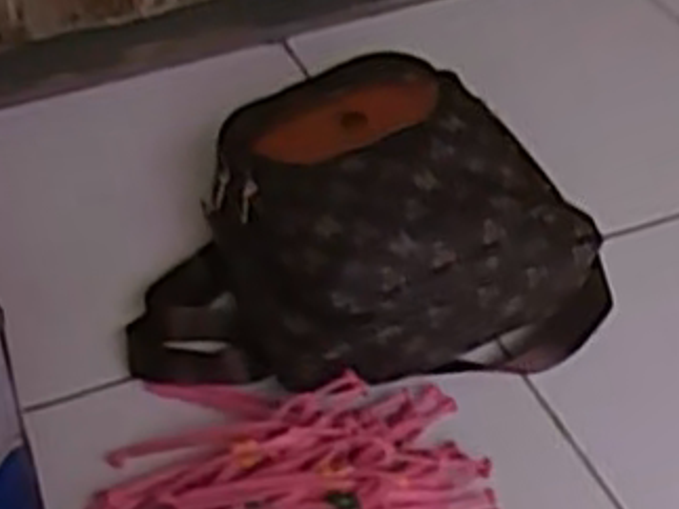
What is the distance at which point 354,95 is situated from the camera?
3.336 ft

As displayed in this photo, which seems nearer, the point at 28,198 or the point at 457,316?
the point at 457,316

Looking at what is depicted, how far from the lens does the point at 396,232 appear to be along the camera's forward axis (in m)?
0.930

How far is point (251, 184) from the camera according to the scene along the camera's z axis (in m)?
0.994

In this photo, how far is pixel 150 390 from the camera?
0.990 metres

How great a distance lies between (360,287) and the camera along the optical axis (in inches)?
36.47

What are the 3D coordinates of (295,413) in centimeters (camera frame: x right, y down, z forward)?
(-3.2, 11.3, 91.6)

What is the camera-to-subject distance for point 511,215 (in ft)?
3.109

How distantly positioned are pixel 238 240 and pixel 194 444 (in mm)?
180

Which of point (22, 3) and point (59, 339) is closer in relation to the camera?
point (59, 339)

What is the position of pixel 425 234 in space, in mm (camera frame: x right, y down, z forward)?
(61, -14, 931)

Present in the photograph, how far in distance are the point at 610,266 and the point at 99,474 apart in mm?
447

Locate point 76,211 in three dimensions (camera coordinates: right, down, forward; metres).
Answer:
(-0.236, -0.039, 1.135)

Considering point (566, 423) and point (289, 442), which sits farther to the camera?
point (566, 423)

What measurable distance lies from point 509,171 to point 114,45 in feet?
1.498

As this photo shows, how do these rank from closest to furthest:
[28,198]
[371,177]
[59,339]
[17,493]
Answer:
[17,493]
[371,177]
[59,339]
[28,198]

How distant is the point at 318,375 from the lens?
3.059ft

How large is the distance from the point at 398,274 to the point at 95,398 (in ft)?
0.858

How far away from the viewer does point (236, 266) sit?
101.9 centimetres

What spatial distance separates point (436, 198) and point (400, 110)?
9.5cm

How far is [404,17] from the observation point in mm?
1325

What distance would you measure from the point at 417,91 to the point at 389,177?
9.9cm

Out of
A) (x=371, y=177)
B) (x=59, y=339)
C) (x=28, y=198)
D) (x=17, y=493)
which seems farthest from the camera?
(x=28, y=198)
